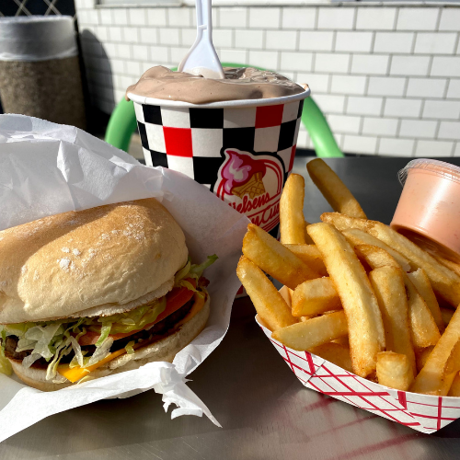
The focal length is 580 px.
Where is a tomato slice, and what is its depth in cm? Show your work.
Location: (170, 308)
Opposite edges: (82, 345), (195, 286)
Size in the image = √((195 - 82)² + (345 - 286)²) = 127 px
Physical size ≈ 7.1 cm
Distance = focal length × physical size / size in the image = 580 × 7.1 / 127 = 32.4 cm
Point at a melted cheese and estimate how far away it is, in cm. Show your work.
Location: (87, 370)
Opposite edges: (65, 377), (203, 304)
Size in the image = √((203 - 65)² + (377 - 304)²) = 156 px
Physical size ≈ 8.0 cm
Distance = focal length × physical size / size in the image = 580 × 8.0 / 156 = 29.7 cm
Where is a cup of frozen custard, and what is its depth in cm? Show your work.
Location: (224, 132)
Opposite edges: (133, 85), (290, 169)
Size in the image = √((290 - 133)² + (169 - 85)²) = 178 px
Physical size ≈ 10.1 cm
Distance = focal length × physical size / size in the image = 580 × 10.1 / 178 = 32.9 cm
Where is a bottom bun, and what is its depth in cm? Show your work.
Location: (126, 361)
Opposite edges: (25, 383), (203, 327)
Size in the image = √((203 - 25)² + (383 - 327)²) = 187 px
Physical size ≈ 9.8 cm
Distance = focal length × physical size / size in the image = 580 × 9.8 / 187 = 30.4 cm
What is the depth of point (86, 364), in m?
0.296
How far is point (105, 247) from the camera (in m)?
0.293
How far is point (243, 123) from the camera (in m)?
0.321
